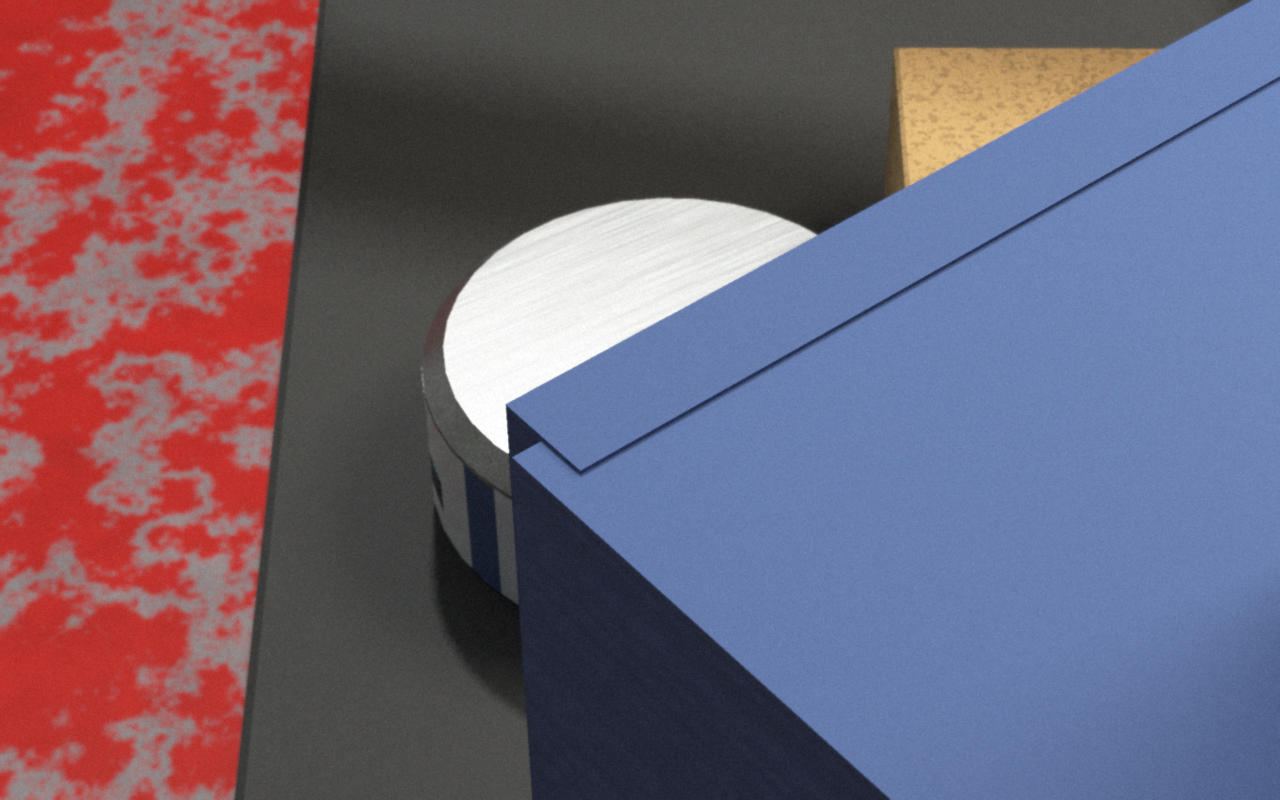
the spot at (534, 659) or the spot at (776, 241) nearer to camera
spot at (534, 659)
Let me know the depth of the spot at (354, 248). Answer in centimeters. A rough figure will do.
51
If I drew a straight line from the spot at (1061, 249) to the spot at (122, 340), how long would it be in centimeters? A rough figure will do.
164
